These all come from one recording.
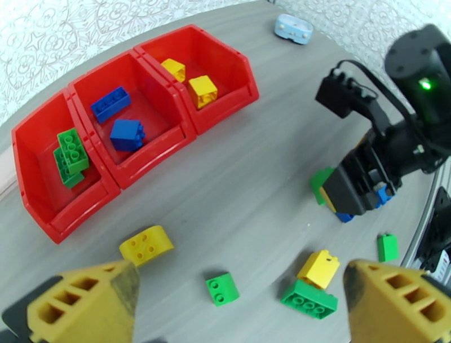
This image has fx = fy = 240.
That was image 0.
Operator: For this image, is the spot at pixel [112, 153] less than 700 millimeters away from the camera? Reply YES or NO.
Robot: YES
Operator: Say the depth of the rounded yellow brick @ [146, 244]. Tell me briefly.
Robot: Estimated at 243 millimeters.
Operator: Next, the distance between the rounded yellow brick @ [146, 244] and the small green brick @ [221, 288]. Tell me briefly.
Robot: Around 97 millimeters, point to point.
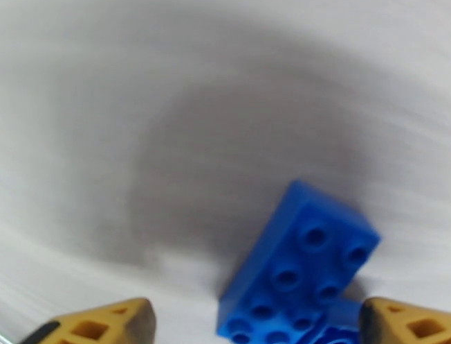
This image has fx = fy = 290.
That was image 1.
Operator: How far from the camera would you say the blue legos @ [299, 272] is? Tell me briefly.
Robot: Close to 82 millimeters.
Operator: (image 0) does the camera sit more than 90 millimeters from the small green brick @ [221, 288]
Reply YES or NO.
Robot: YES
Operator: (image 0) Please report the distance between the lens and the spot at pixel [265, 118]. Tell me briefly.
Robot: The camera is 373 millimeters from the spot at pixel [265, 118].
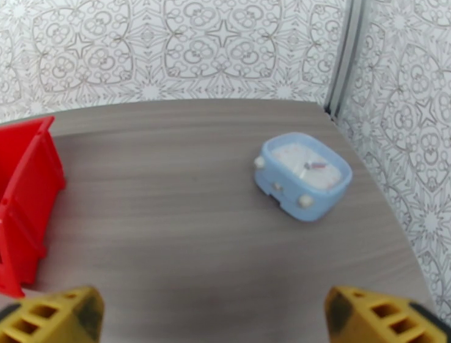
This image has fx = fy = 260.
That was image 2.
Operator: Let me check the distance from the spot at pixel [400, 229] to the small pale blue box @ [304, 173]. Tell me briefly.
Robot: I get 150 millimeters.
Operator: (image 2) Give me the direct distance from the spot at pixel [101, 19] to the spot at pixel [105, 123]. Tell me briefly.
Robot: approx 178 millimeters
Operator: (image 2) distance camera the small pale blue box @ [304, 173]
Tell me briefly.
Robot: Its depth is about 233 millimeters.
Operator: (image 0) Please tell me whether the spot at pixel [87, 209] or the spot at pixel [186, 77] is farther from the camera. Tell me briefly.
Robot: That's the spot at pixel [186, 77].
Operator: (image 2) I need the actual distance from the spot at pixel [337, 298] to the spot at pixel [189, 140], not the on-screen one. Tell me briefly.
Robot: Approximately 279 millimeters.
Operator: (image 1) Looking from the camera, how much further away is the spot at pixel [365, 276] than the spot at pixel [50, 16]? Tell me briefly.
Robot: 25 millimeters.
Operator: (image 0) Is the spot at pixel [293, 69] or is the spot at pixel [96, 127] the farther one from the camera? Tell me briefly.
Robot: The farther one is the spot at pixel [293, 69].
